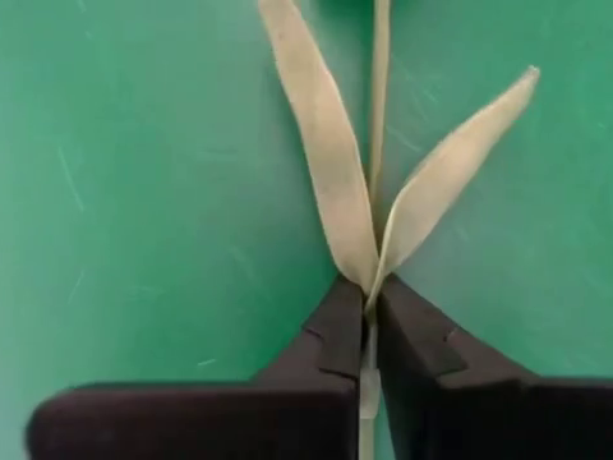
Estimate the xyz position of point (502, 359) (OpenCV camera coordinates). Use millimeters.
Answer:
(30, 20, 62)

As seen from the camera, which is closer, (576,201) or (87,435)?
(87,435)

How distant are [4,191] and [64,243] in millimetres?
22

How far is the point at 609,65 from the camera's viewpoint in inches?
4.62

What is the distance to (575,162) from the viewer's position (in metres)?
0.116

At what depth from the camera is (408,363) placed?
70 millimetres

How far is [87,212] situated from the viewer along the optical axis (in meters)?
0.115

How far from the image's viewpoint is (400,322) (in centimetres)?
7.6

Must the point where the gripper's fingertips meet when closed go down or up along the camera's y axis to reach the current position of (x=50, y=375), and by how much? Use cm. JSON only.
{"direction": "down", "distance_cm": 2.1}

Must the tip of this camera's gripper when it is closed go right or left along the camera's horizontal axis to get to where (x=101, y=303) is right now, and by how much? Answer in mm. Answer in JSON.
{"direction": "left", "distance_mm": 69}

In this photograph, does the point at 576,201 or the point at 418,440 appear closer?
the point at 418,440

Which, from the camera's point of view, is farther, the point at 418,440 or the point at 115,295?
the point at 115,295

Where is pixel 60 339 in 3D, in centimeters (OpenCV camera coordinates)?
(-6.7, 3.0, 11.4)

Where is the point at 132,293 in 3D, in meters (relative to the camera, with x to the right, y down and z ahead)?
(-0.048, 0.017, 0.115)

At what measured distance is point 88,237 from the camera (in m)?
0.115

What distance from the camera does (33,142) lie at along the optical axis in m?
0.116

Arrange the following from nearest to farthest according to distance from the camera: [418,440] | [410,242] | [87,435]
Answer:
[87,435]
[418,440]
[410,242]

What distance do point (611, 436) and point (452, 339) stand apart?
36mm

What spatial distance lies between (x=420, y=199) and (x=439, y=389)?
6.4 centimetres

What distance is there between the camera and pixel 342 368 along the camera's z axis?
0.061 metres

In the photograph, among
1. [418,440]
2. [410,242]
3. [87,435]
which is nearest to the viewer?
[87,435]

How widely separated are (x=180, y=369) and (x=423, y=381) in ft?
0.244

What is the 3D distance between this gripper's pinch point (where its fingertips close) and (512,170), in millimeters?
58

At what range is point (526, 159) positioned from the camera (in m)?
0.116

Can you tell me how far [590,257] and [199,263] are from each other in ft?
0.361

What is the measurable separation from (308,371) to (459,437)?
0.022m

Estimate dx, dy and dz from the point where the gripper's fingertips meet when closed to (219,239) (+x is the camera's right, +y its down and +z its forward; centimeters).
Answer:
(-3.7, -1.5, 0.6)
